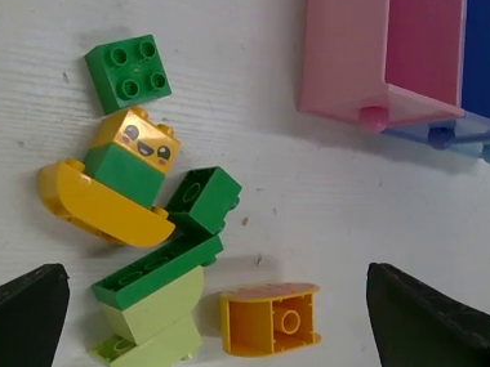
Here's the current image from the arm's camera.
(1) distance left right from fingers to the green brick at pixel (128,71), in meters?
Solution: left 0.045 m
(2) Would the gripper still be short of the green brick at pixel (128,71) after advancing 0.08 m in the direction it points?
Solution: yes
(3) Which way should the end effector shift to line up with the orange lego at pixel (72,196), left or right?
Solution: left
